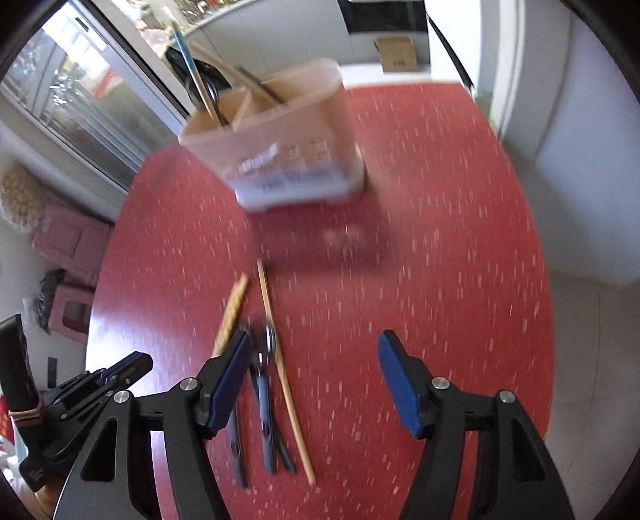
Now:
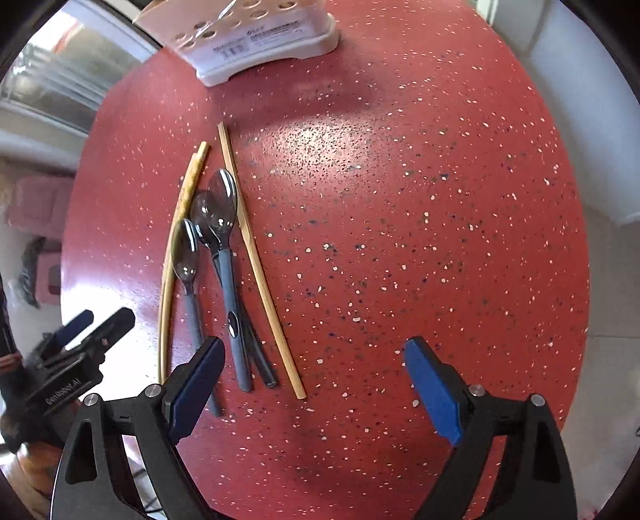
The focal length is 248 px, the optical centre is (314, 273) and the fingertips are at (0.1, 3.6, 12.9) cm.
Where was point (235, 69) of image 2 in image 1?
[272, 203]
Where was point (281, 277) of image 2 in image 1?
[305, 401]
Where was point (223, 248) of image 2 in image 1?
[261, 376]
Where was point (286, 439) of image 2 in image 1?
[297, 509]
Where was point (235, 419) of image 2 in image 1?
[257, 491]
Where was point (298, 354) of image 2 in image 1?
[312, 454]
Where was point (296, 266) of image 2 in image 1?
[317, 395]
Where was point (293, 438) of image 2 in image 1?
[302, 509]
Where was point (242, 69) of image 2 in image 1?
[278, 204]
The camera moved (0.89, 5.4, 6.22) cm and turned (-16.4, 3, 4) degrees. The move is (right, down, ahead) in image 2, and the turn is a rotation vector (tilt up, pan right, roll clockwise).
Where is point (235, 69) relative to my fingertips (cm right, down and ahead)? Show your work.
Same point in image 1: (272, 203)
Lens distortion: too large to triangulate
Depth by eye ≈ 17.9 cm
Right of the camera ≈ -8.1 cm
Down from the camera ≈ -21.1 cm
From the fingertips = (right, down, depth) - fingertips = (-8.1, -21.1, 17.9) - (0.1, 3.6, 12.9) = (-8.2, -24.7, 5.0) cm
Between the fingers? no
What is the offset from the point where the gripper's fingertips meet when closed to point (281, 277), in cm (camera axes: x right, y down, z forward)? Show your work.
Same point in image 1: (305, 401)
Lens distortion: too large to triangulate
Depth by eye ≈ 16.7 cm
Right of the camera = (x - centre x) × depth / focal length = (281 - 314) × 16.7 / 248 = -2.2 cm
Down from the camera = (y - centre y) × depth / focal length = (277 - 273) × 16.7 / 248 = 0.3 cm
From the fingertips = (right, down, depth) - fingertips = (-2.2, 0.3, 16.7) - (0.1, 3.6, 12.9) = (-2.3, -3.3, 3.8) cm
Between the fingers? no
